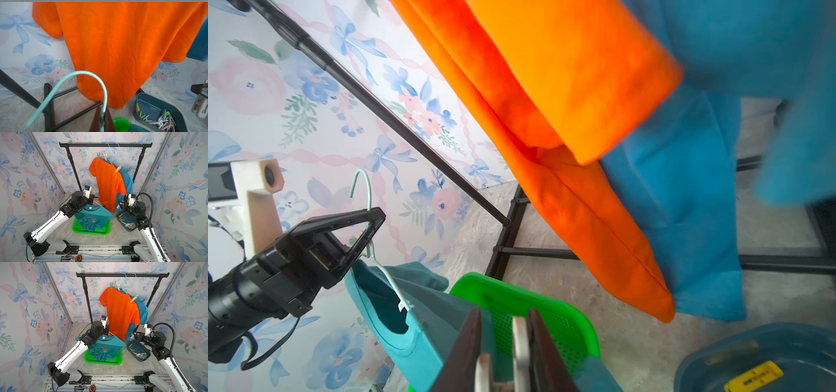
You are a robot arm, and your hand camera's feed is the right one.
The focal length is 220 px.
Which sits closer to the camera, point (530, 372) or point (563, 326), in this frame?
point (530, 372)
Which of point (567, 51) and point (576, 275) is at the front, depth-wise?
point (567, 51)
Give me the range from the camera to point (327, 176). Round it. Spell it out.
sixty-eight centimetres
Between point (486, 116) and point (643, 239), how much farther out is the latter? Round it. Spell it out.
twelve centimetres
